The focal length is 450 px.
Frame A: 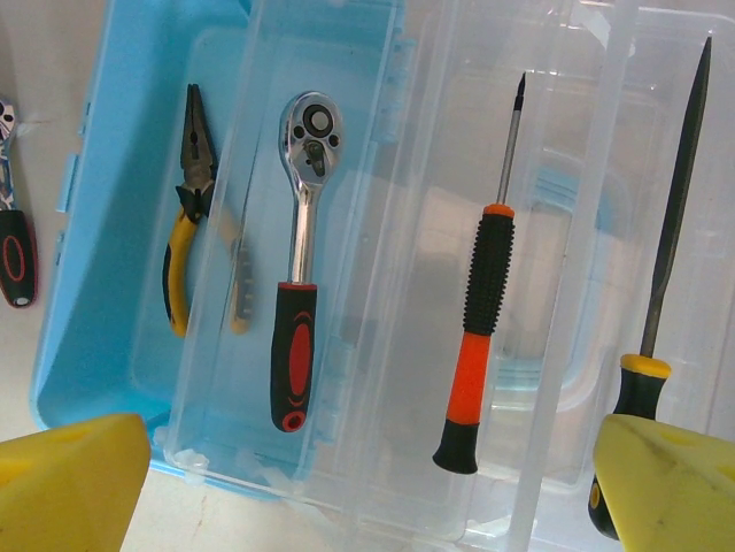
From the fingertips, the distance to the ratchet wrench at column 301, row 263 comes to 12 centimeters.
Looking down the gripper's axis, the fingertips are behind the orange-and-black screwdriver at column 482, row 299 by 7 centimeters.
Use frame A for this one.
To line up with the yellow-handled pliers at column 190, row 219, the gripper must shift left.
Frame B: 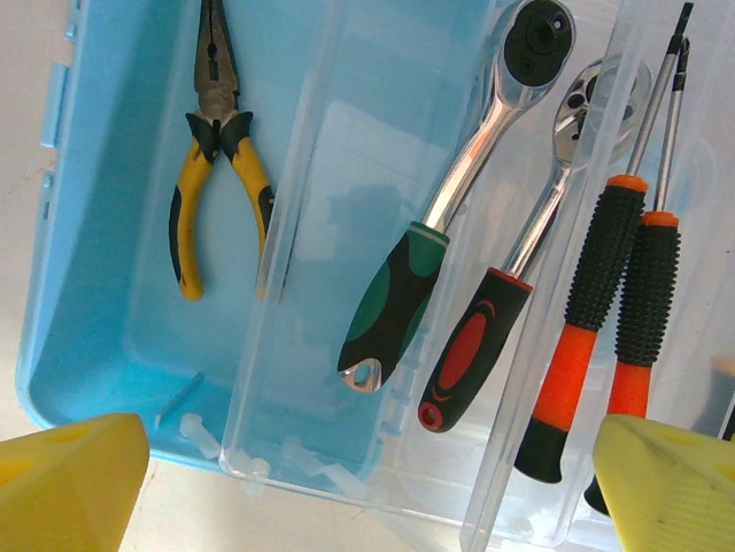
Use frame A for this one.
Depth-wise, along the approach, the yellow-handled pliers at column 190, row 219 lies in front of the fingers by 20 centimeters.
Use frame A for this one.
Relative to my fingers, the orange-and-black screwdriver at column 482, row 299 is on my right.
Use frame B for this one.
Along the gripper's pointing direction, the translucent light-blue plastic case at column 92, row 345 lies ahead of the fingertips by 11 centimeters.
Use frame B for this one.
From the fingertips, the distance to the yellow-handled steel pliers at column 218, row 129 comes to 19 centimeters.
